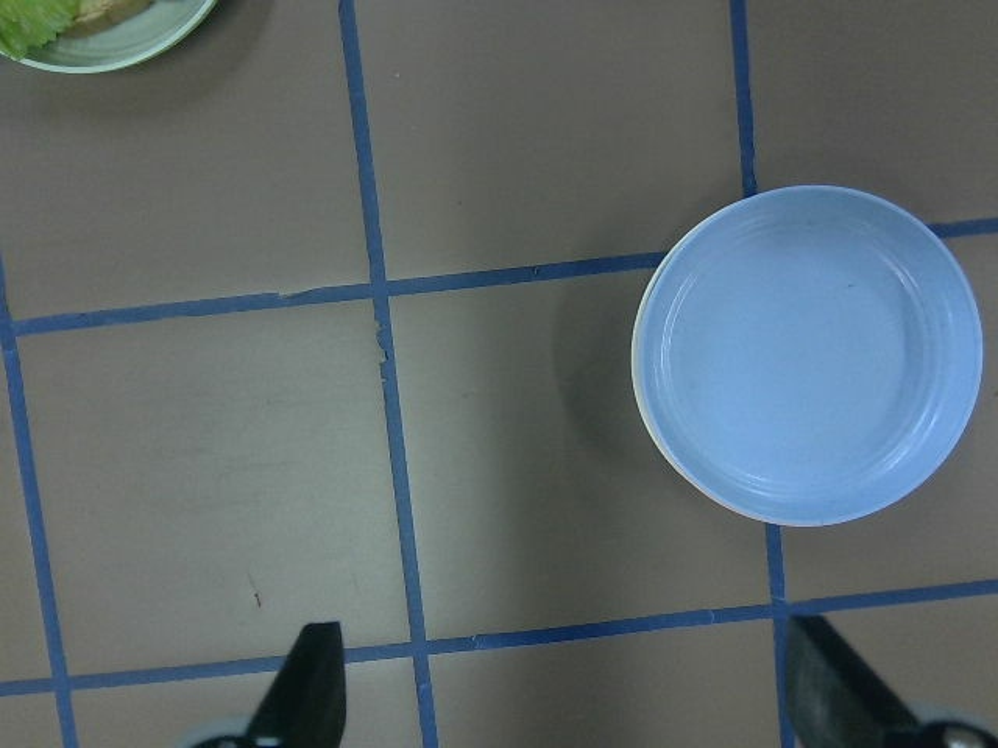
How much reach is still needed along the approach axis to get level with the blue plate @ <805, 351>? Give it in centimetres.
Around 31 centimetres forward.

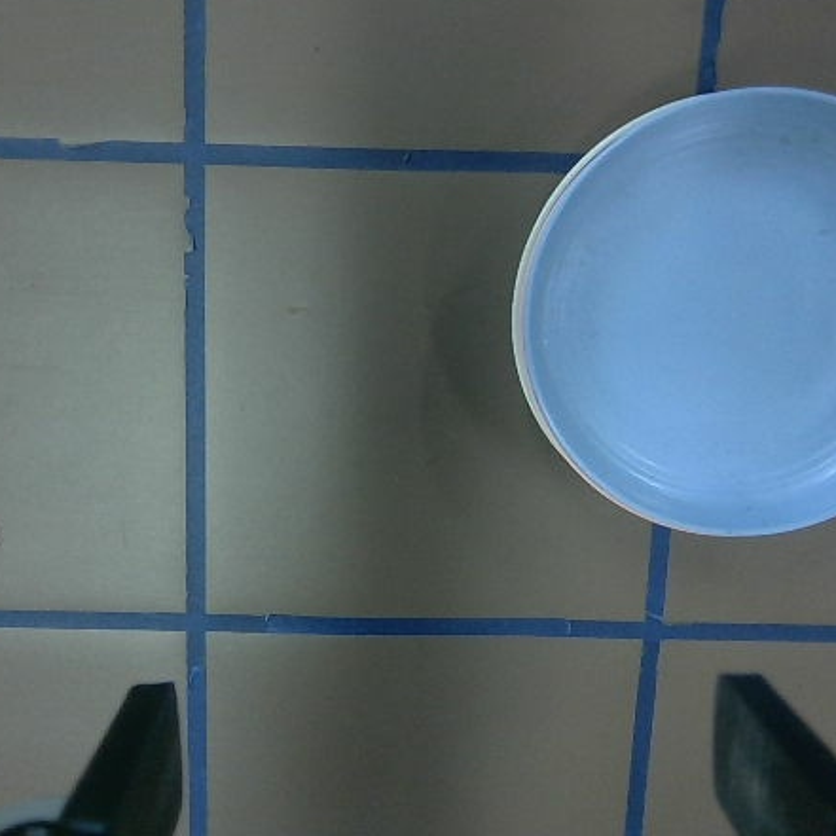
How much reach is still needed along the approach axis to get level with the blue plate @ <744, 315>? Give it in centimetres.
Around 28 centimetres forward.

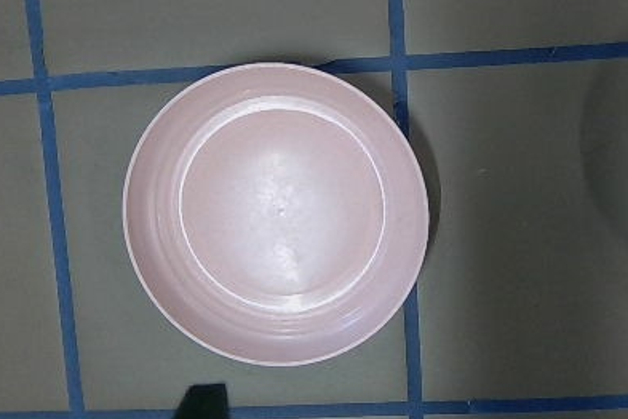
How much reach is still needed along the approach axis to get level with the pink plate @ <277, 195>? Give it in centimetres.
Around 34 centimetres forward.

